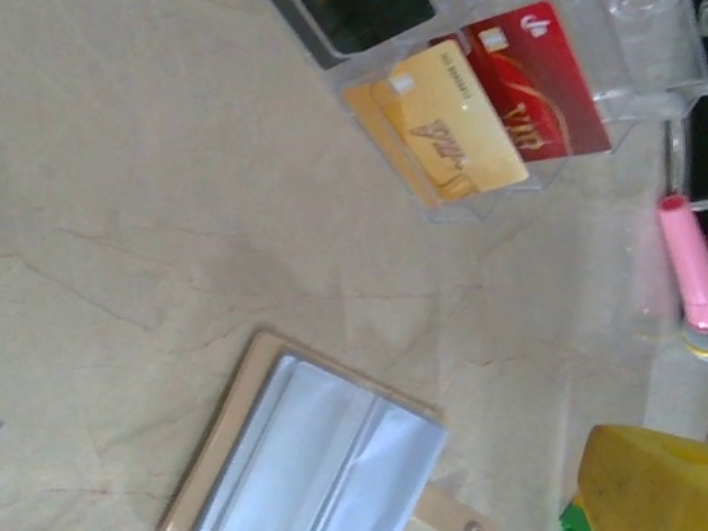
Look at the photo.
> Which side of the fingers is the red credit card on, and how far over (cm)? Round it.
Right 11 cm.
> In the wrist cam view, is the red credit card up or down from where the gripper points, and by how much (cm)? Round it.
Up 3 cm.
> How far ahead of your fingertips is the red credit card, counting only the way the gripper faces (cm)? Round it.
About 19 cm.
